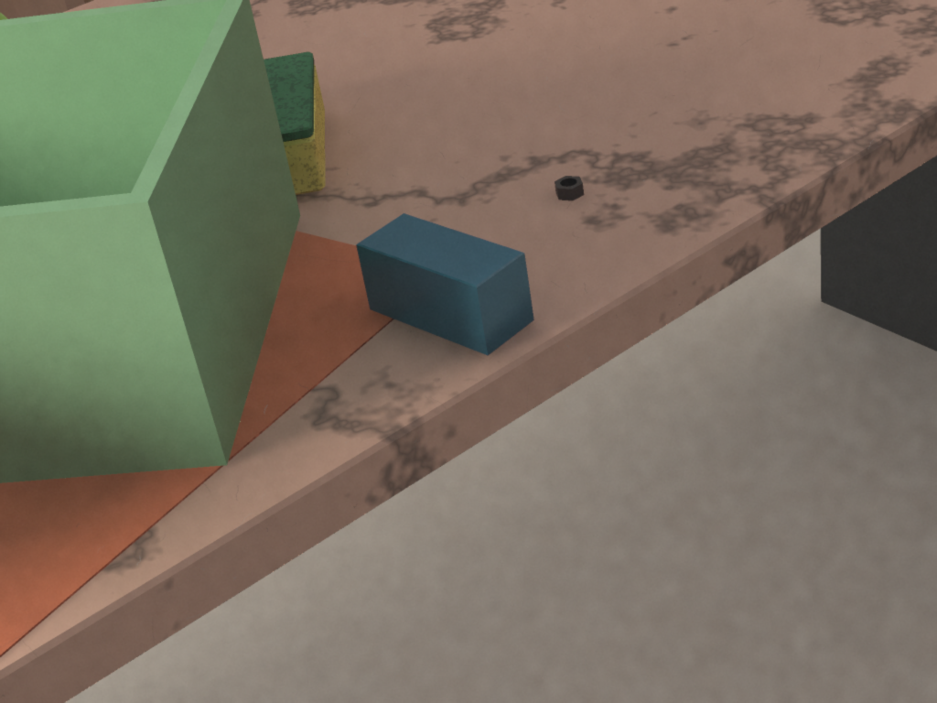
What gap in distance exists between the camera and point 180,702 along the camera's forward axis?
1.43 m

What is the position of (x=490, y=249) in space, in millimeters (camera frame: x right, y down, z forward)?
(9, -43, 629)

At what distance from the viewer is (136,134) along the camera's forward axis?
0.72m

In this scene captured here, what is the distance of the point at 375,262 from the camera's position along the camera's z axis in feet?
2.12

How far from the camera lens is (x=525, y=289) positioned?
632 mm

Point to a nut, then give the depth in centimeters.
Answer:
(569, 188), 72.5 centimeters

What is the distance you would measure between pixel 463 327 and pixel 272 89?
0.24 metres

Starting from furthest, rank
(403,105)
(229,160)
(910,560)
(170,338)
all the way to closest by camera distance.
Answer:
(910,560) > (403,105) > (229,160) > (170,338)

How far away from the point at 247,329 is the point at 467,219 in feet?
0.47

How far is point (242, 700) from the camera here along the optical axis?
1.42 meters

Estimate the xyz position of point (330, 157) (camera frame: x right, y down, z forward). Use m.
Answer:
(-0.075, -0.105, 0.805)

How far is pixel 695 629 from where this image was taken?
4.640 feet

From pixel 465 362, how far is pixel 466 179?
0.16 metres

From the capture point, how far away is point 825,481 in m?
1.56

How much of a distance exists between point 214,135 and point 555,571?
3.171 feet

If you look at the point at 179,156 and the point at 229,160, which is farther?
the point at 229,160

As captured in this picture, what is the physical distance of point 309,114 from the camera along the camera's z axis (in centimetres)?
76.3

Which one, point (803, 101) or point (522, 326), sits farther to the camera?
point (803, 101)
